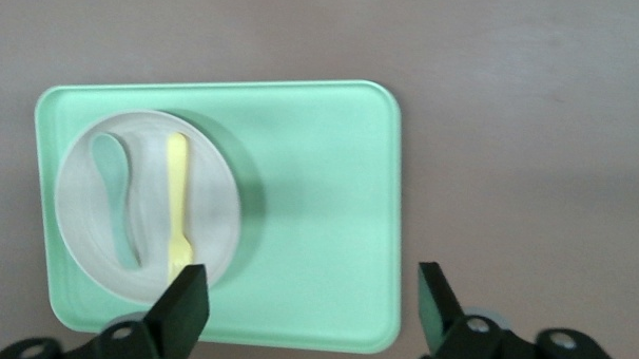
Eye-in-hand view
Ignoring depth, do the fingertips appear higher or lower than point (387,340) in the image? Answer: higher
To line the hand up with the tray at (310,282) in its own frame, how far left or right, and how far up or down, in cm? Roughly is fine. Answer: left: 2 cm / down: 12 cm
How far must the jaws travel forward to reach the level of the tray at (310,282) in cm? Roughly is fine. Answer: around 23 cm
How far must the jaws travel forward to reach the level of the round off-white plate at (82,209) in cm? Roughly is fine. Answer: around 25 cm
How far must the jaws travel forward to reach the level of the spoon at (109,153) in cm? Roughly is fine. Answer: around 24 cm
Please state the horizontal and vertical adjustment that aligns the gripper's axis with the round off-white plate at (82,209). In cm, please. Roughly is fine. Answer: left: 25 cm / down: 6 cm
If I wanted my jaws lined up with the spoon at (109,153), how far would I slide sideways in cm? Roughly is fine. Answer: left: 22 cm
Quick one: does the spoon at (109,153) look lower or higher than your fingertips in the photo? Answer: higher
